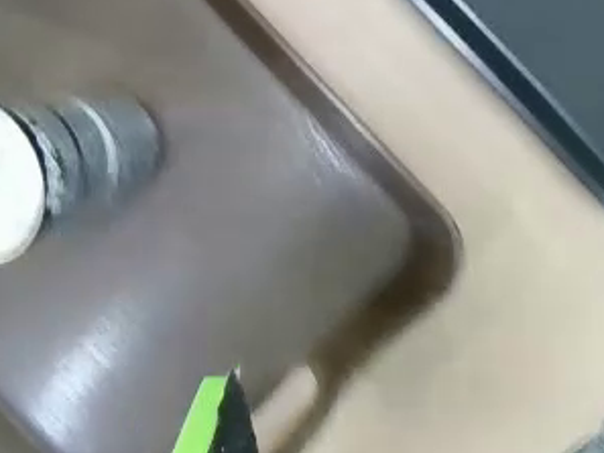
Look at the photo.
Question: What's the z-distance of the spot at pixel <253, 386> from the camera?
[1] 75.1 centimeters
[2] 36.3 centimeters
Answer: 2

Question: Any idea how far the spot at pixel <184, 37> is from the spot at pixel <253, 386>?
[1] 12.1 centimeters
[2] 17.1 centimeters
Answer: 2

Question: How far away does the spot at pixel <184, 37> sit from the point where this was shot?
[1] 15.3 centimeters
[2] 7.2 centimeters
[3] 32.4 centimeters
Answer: 3

